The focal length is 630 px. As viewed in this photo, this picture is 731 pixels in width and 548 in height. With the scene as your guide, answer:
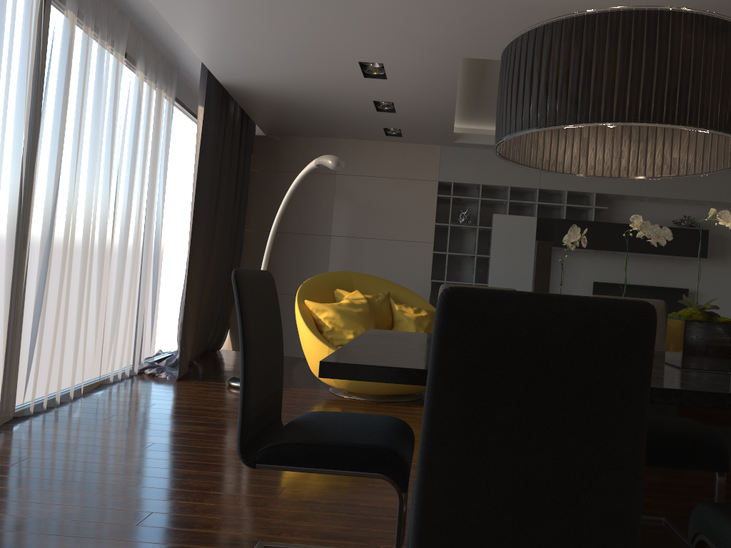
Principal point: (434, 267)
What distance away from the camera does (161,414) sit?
3961mm

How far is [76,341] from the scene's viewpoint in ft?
13.5

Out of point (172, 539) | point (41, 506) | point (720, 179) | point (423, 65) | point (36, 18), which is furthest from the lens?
point (720, 179)

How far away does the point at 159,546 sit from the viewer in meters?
2.13

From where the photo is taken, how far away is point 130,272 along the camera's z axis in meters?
4.93

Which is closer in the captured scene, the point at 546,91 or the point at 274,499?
the point at 546,91

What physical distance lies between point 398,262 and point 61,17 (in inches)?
159

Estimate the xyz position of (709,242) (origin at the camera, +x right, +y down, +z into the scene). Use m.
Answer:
(3.24, -0.30, 7.39)

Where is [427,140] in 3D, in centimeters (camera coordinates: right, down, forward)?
(-7, -139, 688)

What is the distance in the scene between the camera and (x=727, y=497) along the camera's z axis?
193 centimetres

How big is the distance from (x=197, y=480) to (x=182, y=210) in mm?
4133

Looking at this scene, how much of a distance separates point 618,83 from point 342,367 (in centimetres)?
101

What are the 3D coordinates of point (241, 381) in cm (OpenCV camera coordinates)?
(-56, 33, 181)

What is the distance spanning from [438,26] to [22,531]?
10.5ft

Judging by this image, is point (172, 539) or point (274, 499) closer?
point (172, 539)

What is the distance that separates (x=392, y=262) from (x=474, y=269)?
923 millimetres

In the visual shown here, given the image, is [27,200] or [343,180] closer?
[27,200]

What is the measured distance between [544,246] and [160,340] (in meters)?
4.01

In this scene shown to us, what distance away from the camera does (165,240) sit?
5.92 m

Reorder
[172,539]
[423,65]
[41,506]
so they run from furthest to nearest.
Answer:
1. [423,65]
2. [41,506]
3. [172,539]

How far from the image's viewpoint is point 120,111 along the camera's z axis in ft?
14.9

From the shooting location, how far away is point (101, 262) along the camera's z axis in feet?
14.3

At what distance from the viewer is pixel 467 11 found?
139 inches
